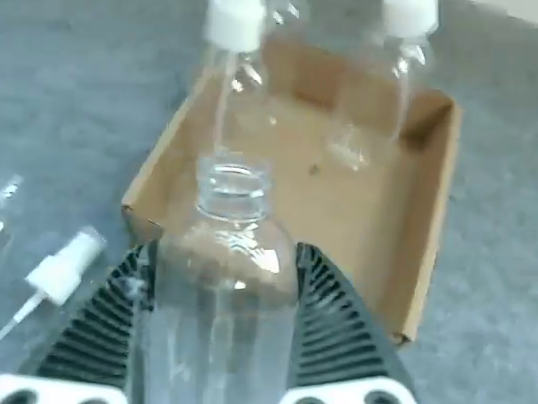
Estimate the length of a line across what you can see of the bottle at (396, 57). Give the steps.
Physical size ≈ 3.3 cm
Endpoints: (363, 47), (428, 68)
Size in pixels = sqrt((428 - 363)^2 + (68 - 47)^2) = 68 px
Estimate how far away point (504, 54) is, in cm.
34.5
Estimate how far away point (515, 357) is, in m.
0.227
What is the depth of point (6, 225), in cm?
24.9
